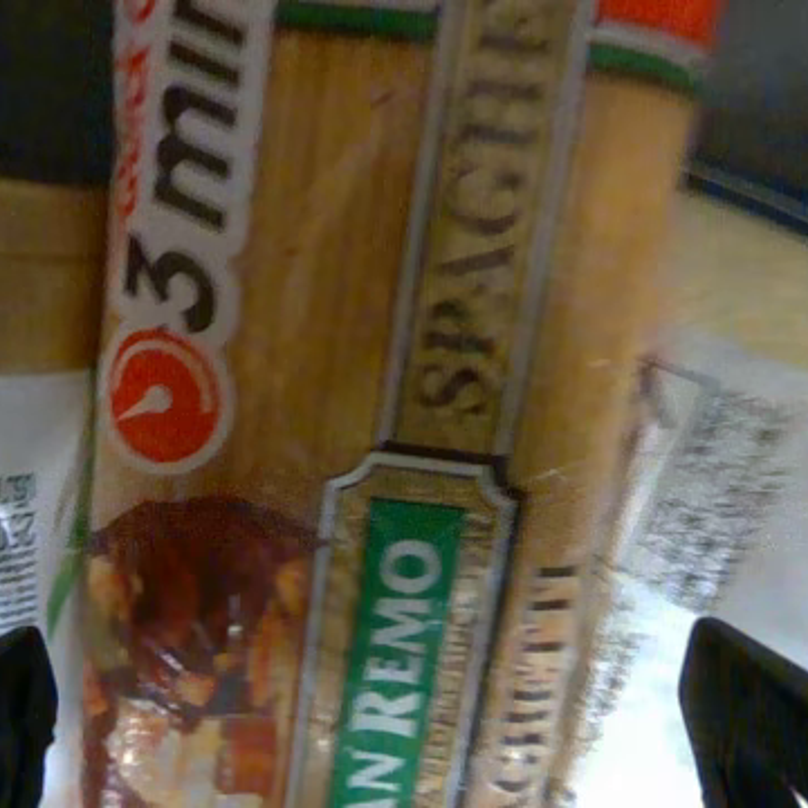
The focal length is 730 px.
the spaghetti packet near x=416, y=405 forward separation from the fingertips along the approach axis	1.0 cm
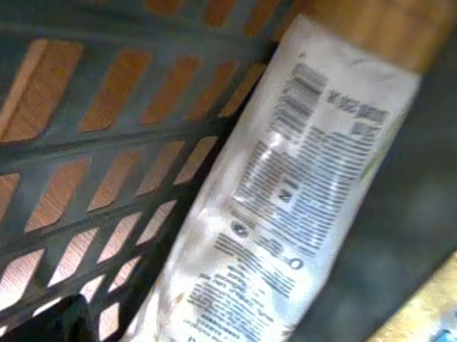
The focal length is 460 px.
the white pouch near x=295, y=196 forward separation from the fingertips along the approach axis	6.9 cm
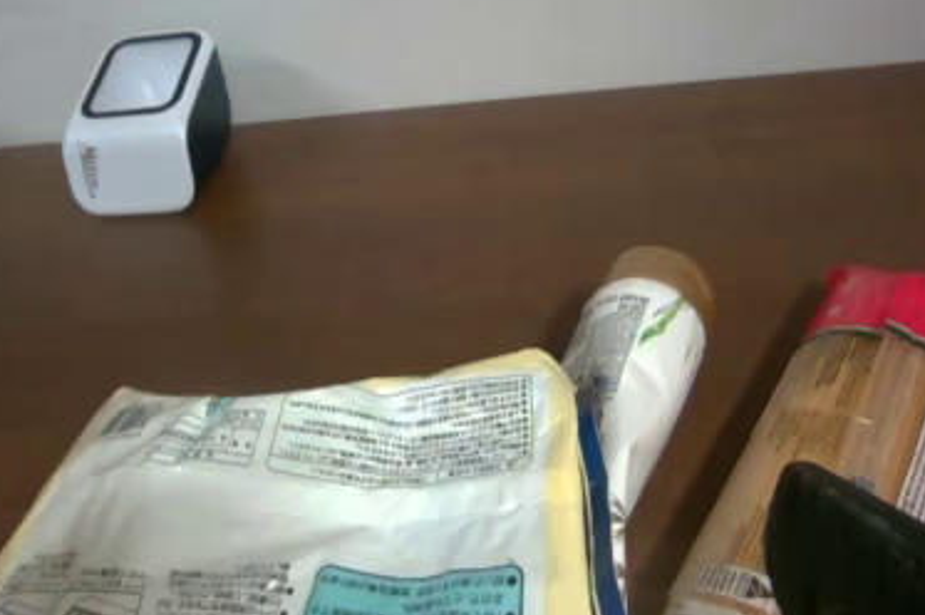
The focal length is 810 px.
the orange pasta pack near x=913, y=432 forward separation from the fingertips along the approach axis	13.6 cm
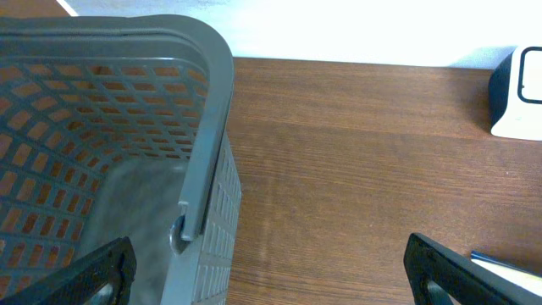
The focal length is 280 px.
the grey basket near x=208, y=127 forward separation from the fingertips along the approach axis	11.6 cm
